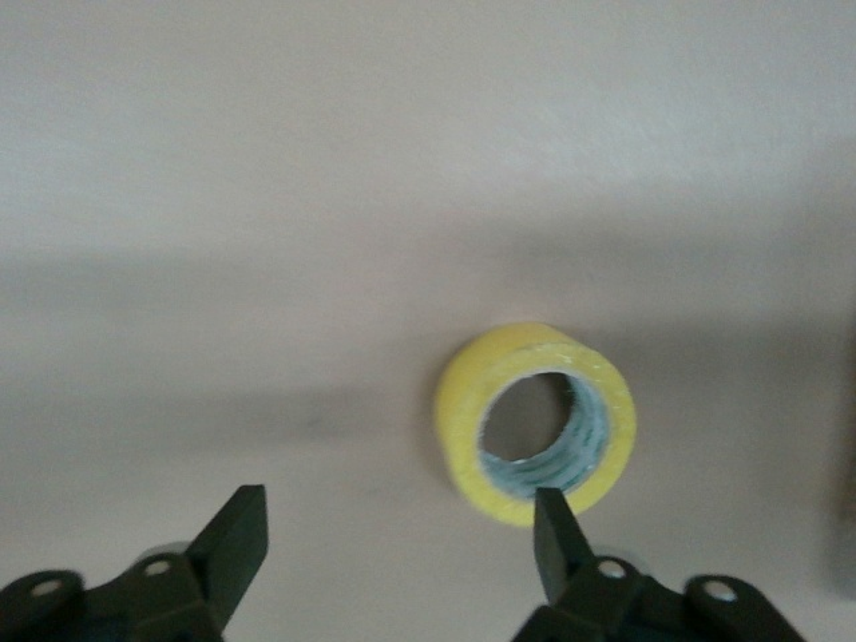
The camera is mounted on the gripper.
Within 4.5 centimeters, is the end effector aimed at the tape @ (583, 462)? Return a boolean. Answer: false
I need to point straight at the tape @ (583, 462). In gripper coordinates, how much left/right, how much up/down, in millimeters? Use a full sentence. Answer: The alignment correction needed for the tape @ (583, 462) in the end effector's frame is 100 millimeters to the right and 31 millimeters down.
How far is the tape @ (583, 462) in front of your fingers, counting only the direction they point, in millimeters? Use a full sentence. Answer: Depth-wise, along the approach, the tape @ (583, 462) lies in front of the fingers by 142 millimeters.
